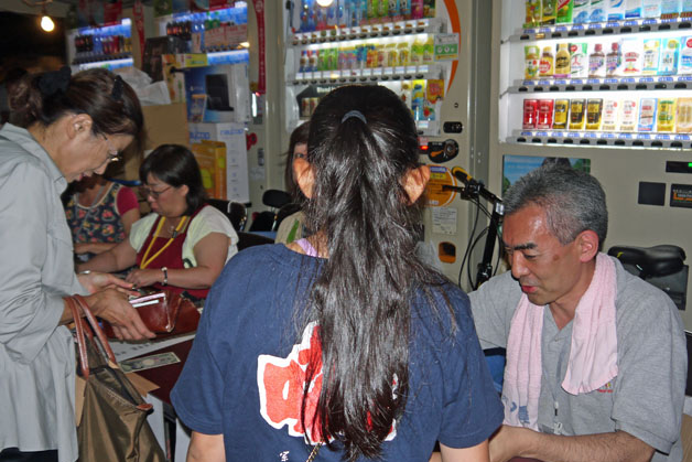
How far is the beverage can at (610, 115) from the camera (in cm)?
401.2
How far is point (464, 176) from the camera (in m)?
4.201
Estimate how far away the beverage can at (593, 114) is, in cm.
405.5
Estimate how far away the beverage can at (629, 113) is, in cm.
394.5
